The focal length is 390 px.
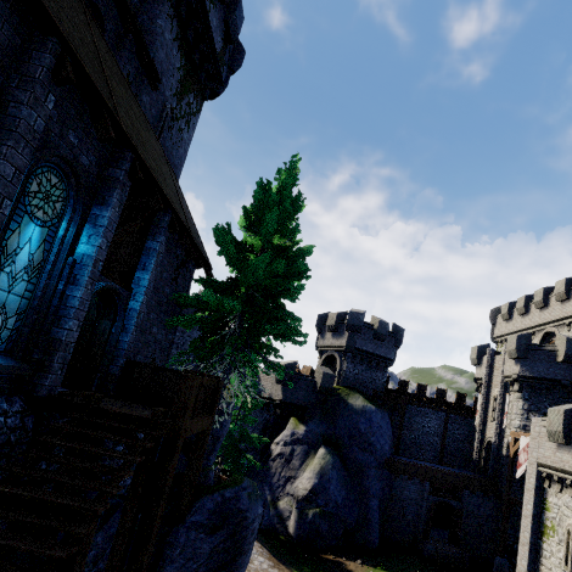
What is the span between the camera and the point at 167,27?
691 inches

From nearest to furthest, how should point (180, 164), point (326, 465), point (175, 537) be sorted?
point (175, 537)
point (180, 164)
point (326, 465)

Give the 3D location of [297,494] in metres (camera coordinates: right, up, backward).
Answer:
(0.86, -14.53, -25.91)

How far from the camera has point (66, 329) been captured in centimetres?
874

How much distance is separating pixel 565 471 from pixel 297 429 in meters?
17.8

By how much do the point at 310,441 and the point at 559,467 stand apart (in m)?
16.1

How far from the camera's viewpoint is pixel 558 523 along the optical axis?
18.7 meters

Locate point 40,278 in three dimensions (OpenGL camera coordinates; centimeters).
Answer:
(-491, 11, -838)

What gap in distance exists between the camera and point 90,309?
1159 centimetres

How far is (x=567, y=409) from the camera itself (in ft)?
63.0

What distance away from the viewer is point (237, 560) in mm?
11547

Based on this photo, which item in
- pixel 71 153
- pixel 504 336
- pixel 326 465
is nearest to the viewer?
pixel 71 153

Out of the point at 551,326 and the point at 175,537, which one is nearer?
the point at 175,537

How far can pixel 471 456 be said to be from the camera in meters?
33.7

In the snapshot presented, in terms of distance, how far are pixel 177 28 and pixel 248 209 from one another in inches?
344

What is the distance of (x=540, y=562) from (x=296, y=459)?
52.6ft

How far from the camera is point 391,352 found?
1408 inches

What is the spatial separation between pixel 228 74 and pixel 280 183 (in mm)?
10807

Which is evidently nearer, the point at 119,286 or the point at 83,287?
the point at 83,287

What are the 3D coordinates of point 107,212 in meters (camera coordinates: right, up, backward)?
(-4.02, 1.63, -9.46)

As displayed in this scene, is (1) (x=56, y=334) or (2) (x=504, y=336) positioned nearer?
(1) (x=56, y=334)

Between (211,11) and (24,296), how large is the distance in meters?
17.9

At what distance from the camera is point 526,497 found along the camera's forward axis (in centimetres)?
2105
